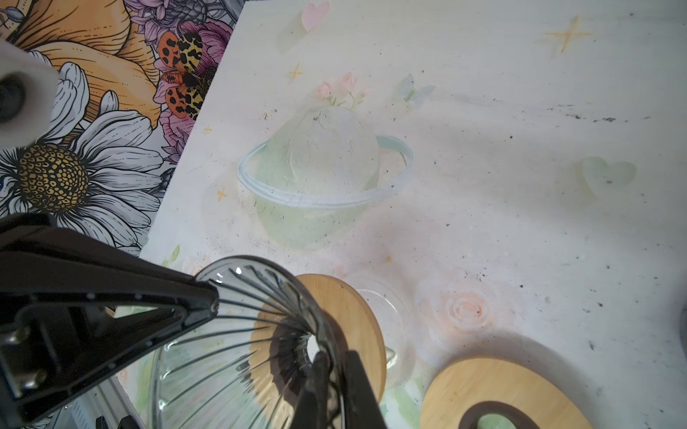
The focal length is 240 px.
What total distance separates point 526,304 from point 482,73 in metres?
0.226

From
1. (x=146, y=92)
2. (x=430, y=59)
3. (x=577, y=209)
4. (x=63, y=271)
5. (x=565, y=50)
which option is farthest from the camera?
(x=146, y=92)

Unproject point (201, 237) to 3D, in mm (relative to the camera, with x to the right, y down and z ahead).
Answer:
(-228, 17, 405)

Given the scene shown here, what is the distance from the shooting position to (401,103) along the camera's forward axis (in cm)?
29.4

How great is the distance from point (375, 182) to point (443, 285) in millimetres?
131

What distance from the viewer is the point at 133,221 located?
0.498 meters

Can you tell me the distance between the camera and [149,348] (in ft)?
0.379

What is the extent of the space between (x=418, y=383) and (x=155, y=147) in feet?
1.942

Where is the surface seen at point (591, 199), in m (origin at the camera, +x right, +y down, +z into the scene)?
(0.217, -0.022, 0.205)

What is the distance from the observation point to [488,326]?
0.720 feet

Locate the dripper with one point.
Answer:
(222, 356)

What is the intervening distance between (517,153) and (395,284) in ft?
0.557

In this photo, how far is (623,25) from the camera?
0.217m

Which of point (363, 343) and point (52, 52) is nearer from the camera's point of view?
point (363, 343)

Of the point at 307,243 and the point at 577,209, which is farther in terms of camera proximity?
the point at 307,243

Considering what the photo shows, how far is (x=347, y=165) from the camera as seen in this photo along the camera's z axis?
1.020ft

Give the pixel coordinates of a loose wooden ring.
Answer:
(498,394)

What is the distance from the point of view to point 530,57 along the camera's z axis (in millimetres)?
244

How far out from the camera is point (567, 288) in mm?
201
